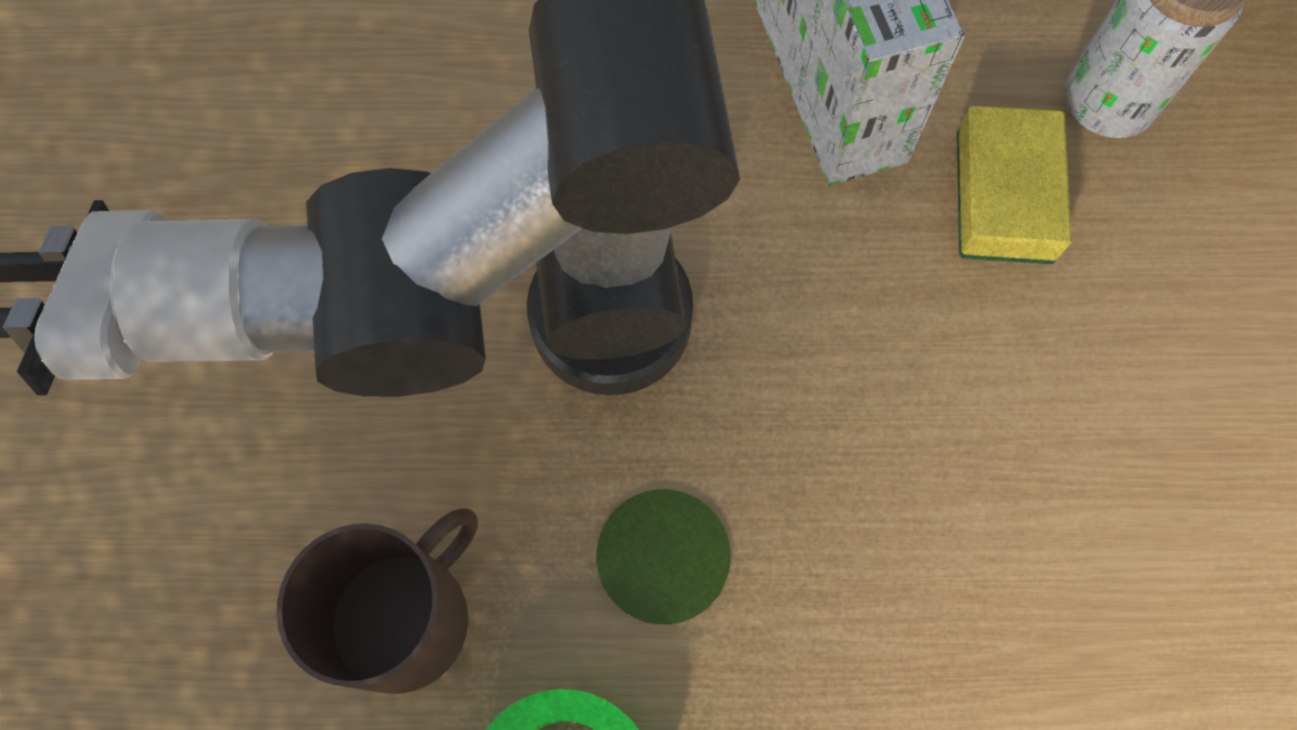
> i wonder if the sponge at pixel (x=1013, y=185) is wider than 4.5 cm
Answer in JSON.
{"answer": true}
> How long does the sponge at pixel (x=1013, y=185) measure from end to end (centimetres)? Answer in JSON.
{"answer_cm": 11.1}
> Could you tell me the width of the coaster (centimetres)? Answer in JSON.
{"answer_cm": 8.7}
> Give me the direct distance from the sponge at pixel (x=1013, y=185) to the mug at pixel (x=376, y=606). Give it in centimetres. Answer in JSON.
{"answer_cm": 51.7}
